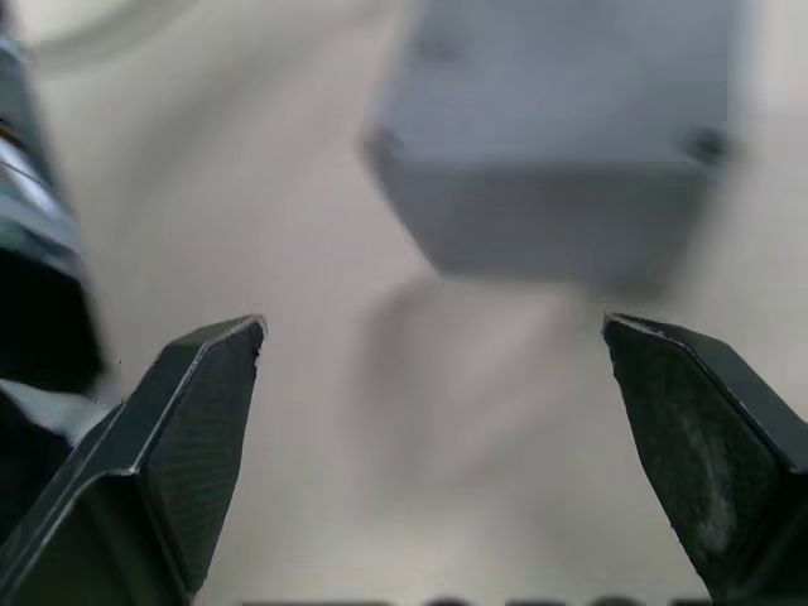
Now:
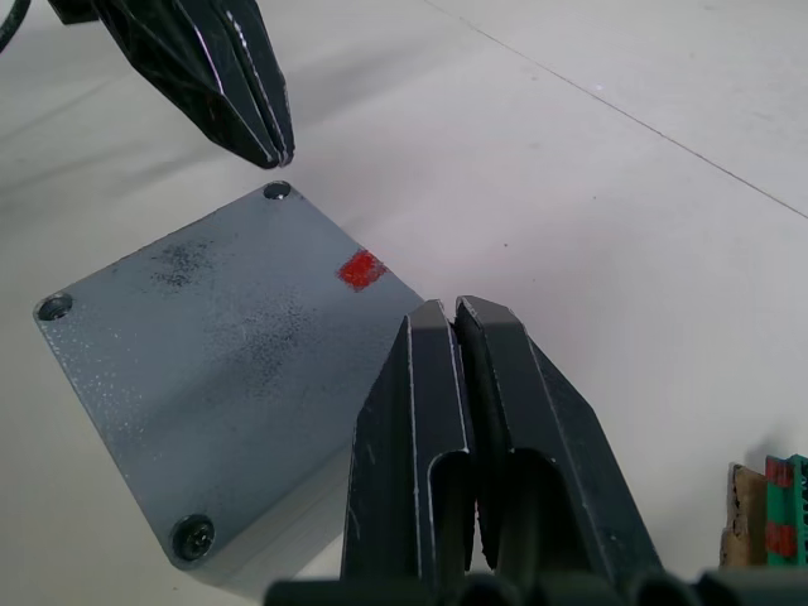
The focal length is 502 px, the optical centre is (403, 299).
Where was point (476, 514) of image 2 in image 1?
on the gripper
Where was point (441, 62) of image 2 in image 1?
out of view
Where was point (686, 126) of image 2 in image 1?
out of view
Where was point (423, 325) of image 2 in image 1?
on the gripper
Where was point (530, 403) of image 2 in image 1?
on the gripper
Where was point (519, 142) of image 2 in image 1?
out of view
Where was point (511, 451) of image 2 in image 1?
on the gripper
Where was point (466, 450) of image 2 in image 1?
on the gripper
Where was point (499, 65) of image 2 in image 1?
out of view
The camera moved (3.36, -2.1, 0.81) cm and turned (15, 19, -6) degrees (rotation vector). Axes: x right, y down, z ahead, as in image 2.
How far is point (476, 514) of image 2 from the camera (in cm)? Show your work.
Match in image 1: it moves with the camera, so can't triangulate
Estimated depth ≈ 6.7 cm
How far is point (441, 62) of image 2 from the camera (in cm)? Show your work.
Match in image 1: out of view, so can't triangulate
Estimated depth ≈ 29.9 cm
